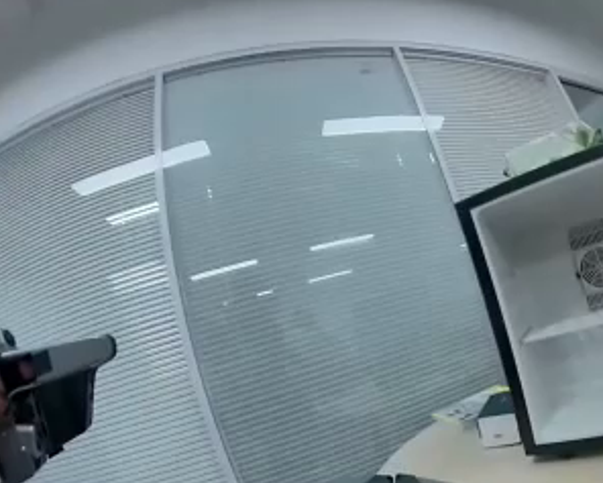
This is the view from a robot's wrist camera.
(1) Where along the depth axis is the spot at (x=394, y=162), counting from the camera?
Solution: I'd estimate 128.0 cm.
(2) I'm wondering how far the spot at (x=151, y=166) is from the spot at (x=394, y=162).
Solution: Roughly 95.9 cm.
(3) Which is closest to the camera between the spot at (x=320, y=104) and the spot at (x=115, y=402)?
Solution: Looks like the spot at (x=115, y=402).
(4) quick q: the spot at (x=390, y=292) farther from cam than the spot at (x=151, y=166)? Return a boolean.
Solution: False
